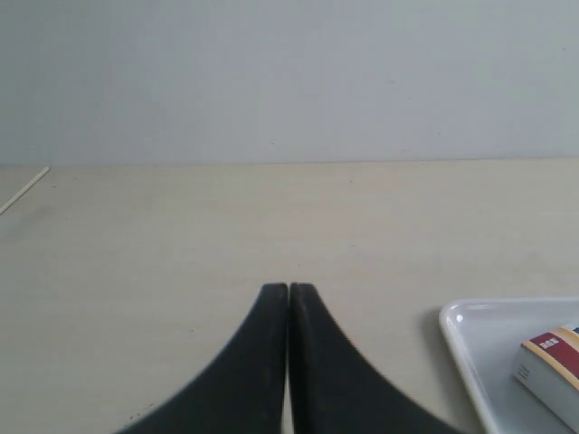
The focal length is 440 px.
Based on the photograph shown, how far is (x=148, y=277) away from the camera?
0.45 metres

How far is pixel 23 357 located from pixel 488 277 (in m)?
0.42

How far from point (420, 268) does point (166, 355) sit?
25.3 centimetres

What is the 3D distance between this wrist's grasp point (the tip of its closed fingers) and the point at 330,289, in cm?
31.1

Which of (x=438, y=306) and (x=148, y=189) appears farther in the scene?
(x=148, y=189)

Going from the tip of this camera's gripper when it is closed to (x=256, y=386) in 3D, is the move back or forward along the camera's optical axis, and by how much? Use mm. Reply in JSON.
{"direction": "back", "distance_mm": 50}

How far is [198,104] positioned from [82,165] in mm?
210

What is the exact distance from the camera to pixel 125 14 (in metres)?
0.57

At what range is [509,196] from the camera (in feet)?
1.89

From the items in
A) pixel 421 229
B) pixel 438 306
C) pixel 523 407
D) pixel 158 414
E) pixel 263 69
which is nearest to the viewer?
pixel 158 414

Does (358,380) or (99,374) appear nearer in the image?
(358,380)

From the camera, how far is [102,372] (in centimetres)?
34.7

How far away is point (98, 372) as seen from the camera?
347 mm

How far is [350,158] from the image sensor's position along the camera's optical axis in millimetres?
682

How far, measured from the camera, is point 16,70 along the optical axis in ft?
1.99

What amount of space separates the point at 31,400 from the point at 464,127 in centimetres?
60.9

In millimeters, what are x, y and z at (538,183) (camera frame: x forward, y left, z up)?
(604, -337, 17)

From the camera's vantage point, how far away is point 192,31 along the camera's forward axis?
1.902 feet

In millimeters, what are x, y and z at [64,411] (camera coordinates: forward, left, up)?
(317, 157, -152)

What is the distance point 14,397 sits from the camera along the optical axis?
329 mm

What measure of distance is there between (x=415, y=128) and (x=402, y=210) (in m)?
0.16

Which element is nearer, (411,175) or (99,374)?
(99,374)

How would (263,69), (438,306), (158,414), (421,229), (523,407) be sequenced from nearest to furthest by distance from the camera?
(158,414) < (523,407) < (438,306) < (421,229) < (263,69)

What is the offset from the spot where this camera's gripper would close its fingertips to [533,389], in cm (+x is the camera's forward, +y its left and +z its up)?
(19.8, -17.2, -10.4)

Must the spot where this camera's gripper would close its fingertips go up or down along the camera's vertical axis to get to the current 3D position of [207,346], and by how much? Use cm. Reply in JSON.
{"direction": "down", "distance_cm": 9.1}

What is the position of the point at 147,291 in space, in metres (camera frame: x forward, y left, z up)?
(0.429, 0.134, -0.091)

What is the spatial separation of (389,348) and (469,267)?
5.67 inches
